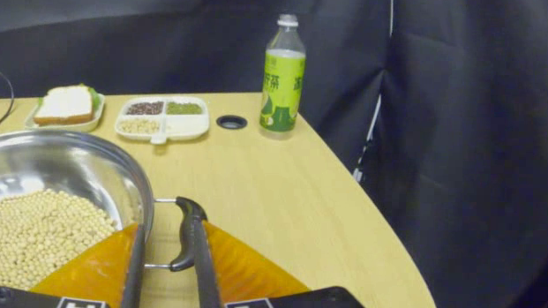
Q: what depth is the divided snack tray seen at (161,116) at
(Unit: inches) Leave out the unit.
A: 18.1
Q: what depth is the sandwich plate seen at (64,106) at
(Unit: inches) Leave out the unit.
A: 15.5
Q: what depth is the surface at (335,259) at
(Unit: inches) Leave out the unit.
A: 10.7
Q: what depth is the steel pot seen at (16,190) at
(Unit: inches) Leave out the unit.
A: 8.6
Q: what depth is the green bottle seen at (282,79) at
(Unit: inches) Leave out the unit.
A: 16.5
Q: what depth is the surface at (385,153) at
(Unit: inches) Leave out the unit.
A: 35.4
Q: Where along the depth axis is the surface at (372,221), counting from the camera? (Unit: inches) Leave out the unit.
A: 12.7
